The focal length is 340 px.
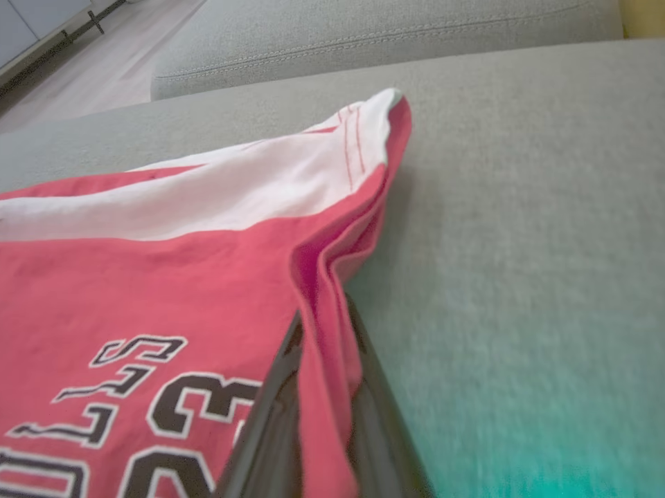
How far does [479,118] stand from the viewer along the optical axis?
0.15 meters

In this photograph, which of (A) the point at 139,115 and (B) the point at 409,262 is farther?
(A) the point at 139,115

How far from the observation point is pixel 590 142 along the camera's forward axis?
0.13m

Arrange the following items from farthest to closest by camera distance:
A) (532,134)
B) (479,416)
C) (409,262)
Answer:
(532,134) > (409,262) > (479,416)

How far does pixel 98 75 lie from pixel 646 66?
2183 mm

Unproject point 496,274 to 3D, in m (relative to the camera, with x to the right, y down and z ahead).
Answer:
(0.047, 0.007, 0.098)

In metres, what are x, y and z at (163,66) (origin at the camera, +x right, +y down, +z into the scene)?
(-0.219, -0.237, 0.451)

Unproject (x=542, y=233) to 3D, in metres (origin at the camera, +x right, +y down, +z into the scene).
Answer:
(0.063, -0.005, 0.104)

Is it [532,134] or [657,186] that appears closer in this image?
[657,186]

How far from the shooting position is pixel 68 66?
2.00 metres

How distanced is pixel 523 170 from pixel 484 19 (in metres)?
0.29

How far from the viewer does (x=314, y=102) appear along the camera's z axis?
206mm

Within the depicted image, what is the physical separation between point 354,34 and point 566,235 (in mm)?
343

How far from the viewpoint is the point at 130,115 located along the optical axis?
270 mm

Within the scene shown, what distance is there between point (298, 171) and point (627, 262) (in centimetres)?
10.6

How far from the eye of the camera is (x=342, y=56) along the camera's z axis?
370mm

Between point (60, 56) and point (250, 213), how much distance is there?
118.45 inches

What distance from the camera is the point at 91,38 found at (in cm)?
230.5

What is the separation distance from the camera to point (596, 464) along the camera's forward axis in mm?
66

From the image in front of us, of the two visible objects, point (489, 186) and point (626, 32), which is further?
point (626, 32)

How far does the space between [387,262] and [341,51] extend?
0.33m

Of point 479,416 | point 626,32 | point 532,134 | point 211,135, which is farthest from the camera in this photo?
point 626,32

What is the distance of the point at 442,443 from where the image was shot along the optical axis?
0.07 m
